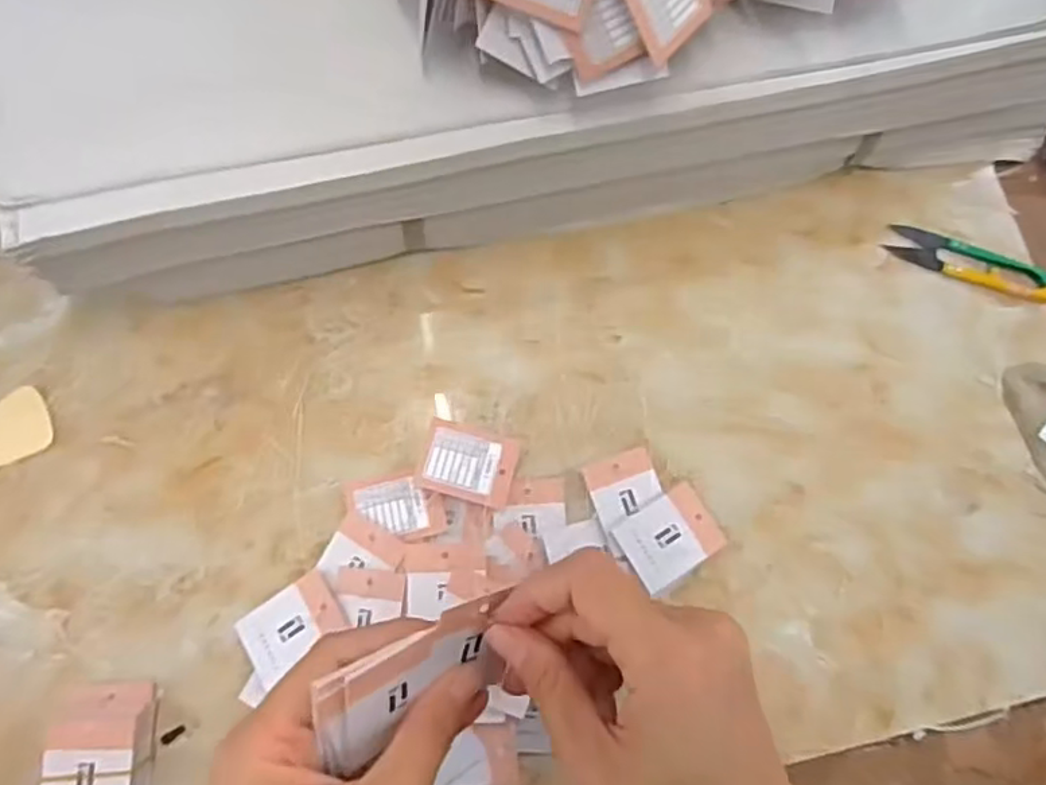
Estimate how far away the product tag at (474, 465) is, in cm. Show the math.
Edges: (424, 454), (514, 478)
Real size: about 4.9 cm
Apparent size = sqrt((514 - 424)^2 + (478 - 454)^2) = 93 px
Focal length: about 780 px
Distance = focal length * real size / apparent size = 780 * 4.9 / 93 = 41.1 cm
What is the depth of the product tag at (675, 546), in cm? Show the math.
Edges: (629, 568), (709, 510)
Real size: about 5.2 cm
Apparent size = sqrt((709 - 629)^2 + (568 - 510)^2) = 99 px
Distance = focal length * real size / apparent size = 780 * 5.2 / 99 = 41.0 cm
